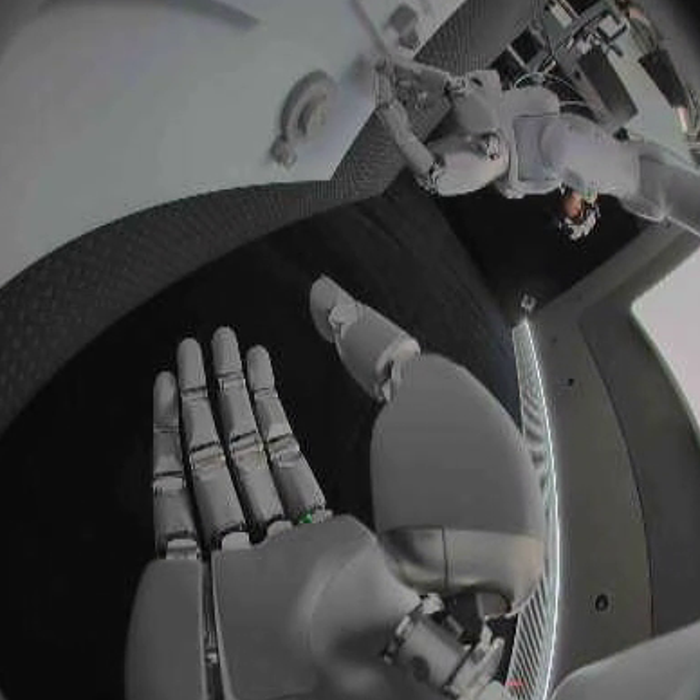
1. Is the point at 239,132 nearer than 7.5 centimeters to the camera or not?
no
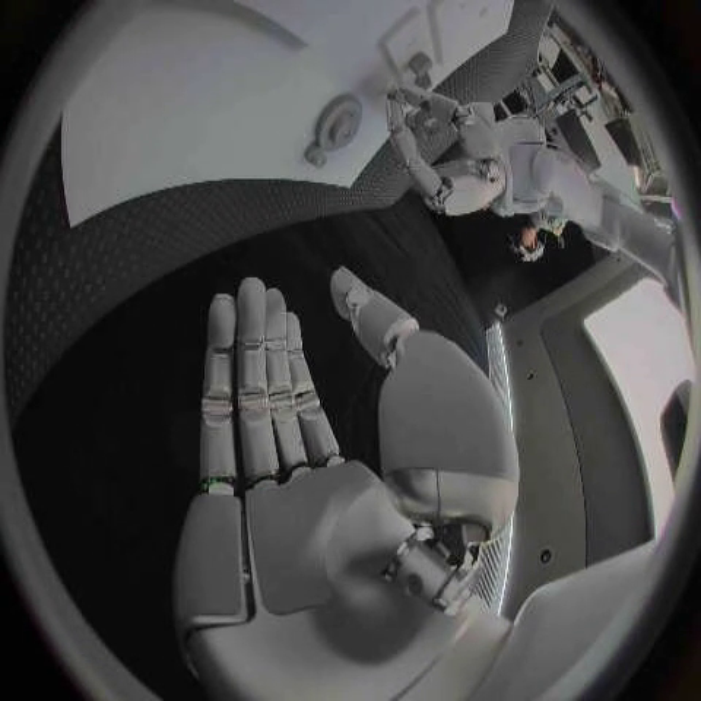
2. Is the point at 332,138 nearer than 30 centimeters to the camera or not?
yes
